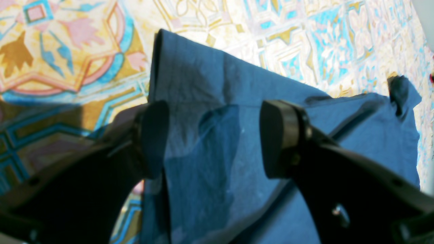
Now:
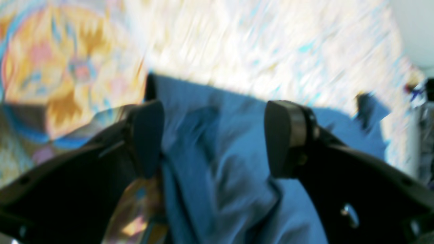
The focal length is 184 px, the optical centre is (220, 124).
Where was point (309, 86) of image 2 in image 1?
[333, 61]
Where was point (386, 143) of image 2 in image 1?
[418, 134]
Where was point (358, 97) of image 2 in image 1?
[389, 80]
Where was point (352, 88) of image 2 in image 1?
[382, 69]
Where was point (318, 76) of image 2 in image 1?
[342, 50]
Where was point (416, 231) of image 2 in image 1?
on the gripper
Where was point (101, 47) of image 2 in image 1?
out of view
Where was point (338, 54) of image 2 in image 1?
[366, 28]
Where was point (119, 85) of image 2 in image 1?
[85, 30]
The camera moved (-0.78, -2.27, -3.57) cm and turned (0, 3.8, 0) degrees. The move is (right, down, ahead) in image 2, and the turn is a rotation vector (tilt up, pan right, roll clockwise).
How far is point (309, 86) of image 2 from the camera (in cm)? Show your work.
In image 1: (333, 61)
Lens distortion: small
With the camera's turn undone = (333, 61) rotated by (0, -3.8, 0) degrees = (317, 63)
Shift in y = 63 - 86 = -23 px
Pixels from centre = 63 - 124 = -61 px
Depth = (focal length × move down - pixels from centre × move ahead) / shift = (184 × (-2.27) - (-61) × (-3.57)) / (-23) = (-417.68 - 217.77) / (-23) = -635.45 / (-23) = 27.6 cm
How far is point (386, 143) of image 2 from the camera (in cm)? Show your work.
In image 1: (418, 134)
Lens distortion: too large to triangulate
Depth by eye ≈ 53.6 cm
